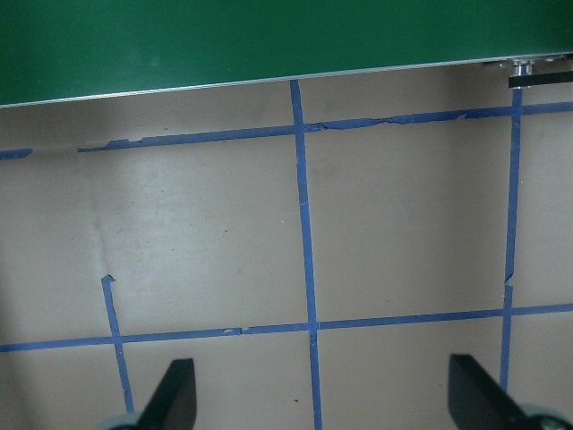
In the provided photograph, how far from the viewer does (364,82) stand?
1.457 feet

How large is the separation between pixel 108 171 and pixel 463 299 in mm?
444

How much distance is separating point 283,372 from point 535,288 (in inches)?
12.84

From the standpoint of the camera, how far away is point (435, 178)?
468 millimetres

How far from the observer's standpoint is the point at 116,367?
1.733ft

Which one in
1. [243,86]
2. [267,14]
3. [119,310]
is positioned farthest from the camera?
[119,310]

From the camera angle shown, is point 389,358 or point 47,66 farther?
point 389,358

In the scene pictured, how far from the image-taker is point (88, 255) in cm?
49.3

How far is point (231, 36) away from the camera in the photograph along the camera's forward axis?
0.367 meters

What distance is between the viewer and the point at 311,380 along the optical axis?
530mm

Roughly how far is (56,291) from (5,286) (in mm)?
63

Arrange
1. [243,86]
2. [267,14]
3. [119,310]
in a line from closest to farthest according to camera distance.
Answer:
1. [267,14]
2. [243,86]
3. [119,310]

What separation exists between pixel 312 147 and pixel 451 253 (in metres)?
0.206

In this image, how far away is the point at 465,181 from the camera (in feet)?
1.538

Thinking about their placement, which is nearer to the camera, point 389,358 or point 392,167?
point 392,167

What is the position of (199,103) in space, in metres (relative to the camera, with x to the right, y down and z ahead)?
(-0.099, -0.121, 0.450)

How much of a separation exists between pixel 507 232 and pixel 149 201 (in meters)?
0.417

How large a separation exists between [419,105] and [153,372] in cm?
45.6

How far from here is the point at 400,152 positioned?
1.513ft

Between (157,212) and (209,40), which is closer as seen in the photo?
(209,40)

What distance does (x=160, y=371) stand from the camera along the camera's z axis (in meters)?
0.529

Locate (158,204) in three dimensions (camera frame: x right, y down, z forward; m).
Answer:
(-0.152, -0.011, 0.477)

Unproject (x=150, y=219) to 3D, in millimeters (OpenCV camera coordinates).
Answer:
(-162, 5, 481)
